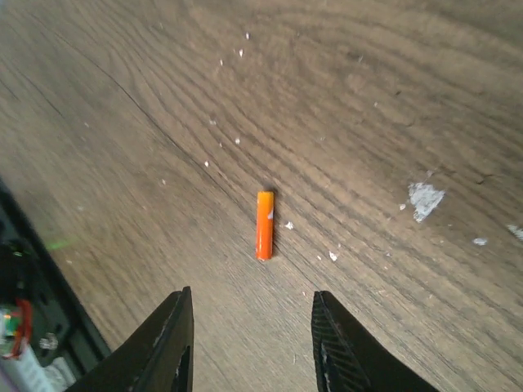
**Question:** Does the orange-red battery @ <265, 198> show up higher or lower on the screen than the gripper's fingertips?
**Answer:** Higher.

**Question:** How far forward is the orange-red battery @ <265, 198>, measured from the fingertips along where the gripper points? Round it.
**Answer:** Roughly 0.11 m.

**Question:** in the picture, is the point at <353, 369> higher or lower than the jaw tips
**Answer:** Lower.

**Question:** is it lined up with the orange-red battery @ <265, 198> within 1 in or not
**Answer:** yes

